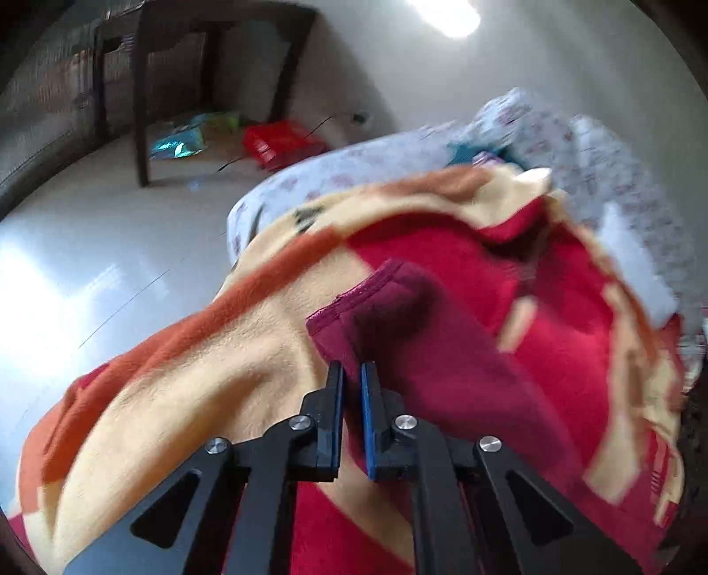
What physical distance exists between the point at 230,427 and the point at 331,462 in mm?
62

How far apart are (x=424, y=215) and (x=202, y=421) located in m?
0.17

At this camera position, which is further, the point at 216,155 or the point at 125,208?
the point at 216,155

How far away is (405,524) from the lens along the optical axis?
0.09 m

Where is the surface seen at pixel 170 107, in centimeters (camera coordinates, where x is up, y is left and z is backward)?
(123.1, 117.8, -113.3)

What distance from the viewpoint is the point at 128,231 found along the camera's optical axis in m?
0.71

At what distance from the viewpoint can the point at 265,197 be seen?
0.892ft

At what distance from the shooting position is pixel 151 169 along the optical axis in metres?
0.88

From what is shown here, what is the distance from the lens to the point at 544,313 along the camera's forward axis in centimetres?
16.3

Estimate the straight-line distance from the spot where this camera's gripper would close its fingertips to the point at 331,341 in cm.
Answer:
1.7

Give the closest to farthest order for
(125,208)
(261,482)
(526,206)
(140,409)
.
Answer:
(261,482) → (140,409) → (526,206) → (125,208)

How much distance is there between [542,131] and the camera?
0.46 meters

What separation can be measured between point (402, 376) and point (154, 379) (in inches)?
4.70

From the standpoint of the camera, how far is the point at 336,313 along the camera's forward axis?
132 millimetres

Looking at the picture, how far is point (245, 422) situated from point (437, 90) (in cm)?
115.2

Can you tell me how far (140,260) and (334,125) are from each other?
1023mm

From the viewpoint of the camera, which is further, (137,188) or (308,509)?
(137,188)

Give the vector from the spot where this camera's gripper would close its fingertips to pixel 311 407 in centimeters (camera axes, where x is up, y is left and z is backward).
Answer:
(-0.3, 1.4, 4.2)

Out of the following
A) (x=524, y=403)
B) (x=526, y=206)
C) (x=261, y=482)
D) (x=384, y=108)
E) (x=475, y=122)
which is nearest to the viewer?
(x=261, y=482)

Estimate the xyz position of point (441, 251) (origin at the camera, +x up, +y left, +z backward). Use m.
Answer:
(0.030, -0.057, -0.166)

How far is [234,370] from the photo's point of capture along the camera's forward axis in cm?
11.7

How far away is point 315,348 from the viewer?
0.14 meters

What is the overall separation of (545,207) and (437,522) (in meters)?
0.29

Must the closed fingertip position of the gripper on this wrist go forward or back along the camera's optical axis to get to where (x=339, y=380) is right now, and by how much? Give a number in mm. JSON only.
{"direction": "back", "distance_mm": 25}

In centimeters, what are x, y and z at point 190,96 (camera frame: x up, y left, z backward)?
(133.4, 107.2, -118.2)

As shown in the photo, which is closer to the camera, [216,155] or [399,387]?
[399,387]

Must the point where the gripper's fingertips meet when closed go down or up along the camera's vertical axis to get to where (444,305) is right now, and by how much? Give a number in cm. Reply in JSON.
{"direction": "up", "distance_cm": 3.0}
